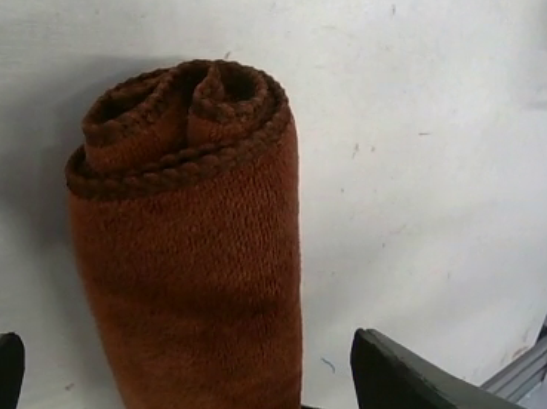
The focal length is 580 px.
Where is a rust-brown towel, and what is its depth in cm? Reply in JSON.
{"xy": [183, 174], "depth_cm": 13.5}
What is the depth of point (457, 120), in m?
0.339
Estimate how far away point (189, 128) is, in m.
0.142
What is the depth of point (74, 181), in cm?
14.6
